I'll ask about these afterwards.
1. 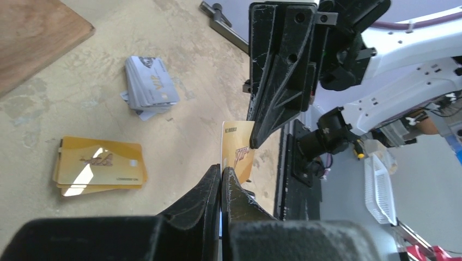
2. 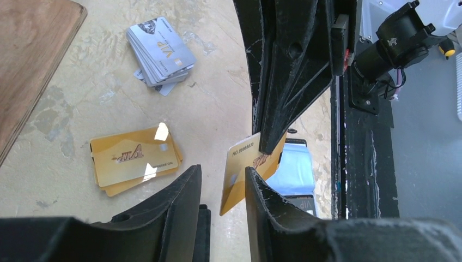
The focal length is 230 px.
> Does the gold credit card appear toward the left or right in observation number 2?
left
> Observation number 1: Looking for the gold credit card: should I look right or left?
left
